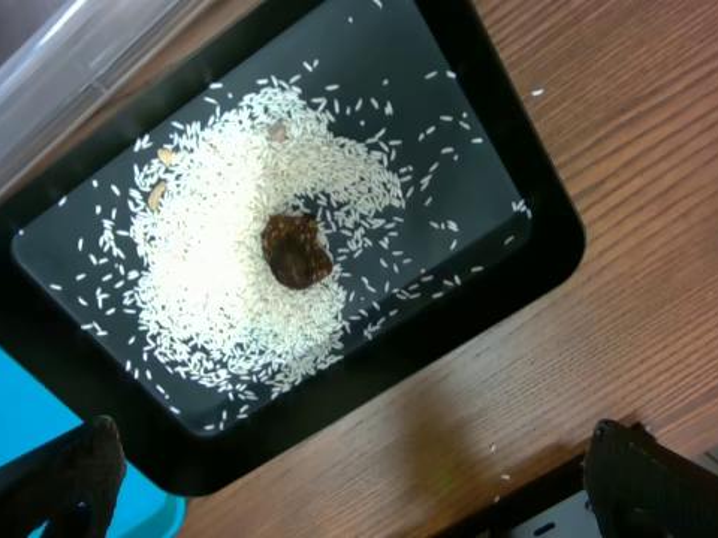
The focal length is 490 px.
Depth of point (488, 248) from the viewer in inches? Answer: Depth: 11.2 inches.
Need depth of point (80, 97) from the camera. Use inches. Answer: Looks like 9.1 inches.
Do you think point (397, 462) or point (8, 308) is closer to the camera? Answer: The closer one is point (8, 308).
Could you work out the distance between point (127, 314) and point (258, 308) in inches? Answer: Around 2.9 inches, point to point.
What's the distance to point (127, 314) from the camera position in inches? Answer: I'd estimate 10.9 inches.
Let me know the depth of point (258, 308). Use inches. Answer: Maybe 11.1 inches.
